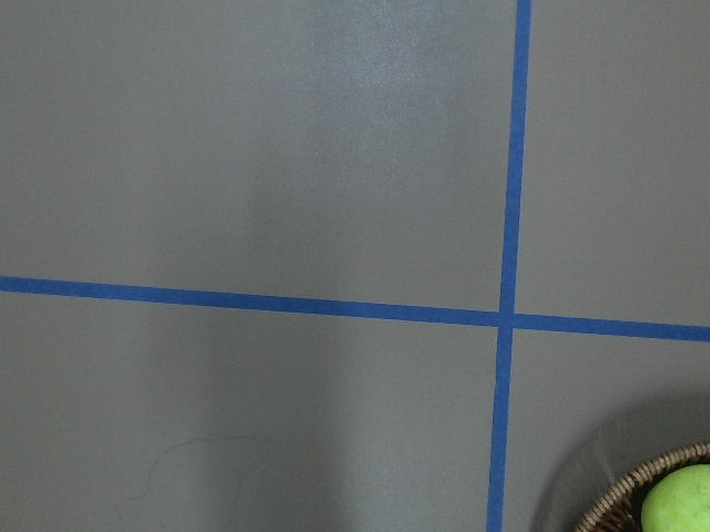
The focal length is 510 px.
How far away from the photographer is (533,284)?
34.4cm

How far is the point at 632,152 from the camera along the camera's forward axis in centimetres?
34.8

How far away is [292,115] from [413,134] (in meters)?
0.08

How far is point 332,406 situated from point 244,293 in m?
0.10

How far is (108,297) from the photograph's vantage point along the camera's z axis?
34.7 cm

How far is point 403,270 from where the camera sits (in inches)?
13.61

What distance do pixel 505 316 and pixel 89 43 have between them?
345 mm

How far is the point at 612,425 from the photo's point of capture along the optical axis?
33.8cm

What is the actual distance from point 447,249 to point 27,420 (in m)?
0.31

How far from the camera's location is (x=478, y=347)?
342 mm

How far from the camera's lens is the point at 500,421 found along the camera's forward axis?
33.9 centimetres

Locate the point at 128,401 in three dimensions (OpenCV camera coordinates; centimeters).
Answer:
(-15.2, 9.2, 34.3)

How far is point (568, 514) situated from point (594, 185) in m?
0.22

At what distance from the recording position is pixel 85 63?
14.08 inches

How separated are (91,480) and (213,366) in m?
0.11

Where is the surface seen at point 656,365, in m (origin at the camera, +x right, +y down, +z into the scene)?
(0.200, 0.067, 0.340)

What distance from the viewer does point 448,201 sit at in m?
0.35

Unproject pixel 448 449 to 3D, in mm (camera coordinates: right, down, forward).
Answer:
(62, 123, 338)
